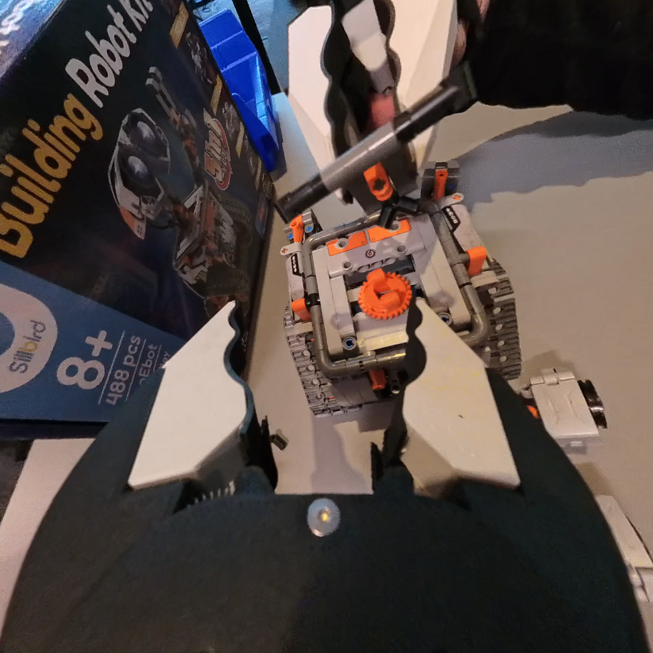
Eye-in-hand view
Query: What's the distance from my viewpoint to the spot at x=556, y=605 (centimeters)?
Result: 4.0 centimeters
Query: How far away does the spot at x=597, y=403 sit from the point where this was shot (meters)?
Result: 0.165 meters
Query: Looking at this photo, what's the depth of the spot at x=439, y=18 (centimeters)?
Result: 9.7 centimeters
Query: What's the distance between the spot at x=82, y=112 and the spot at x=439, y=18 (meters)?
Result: 0.171 meters
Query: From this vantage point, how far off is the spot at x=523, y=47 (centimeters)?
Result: 18.9 centimeters
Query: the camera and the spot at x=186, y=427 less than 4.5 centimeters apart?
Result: No
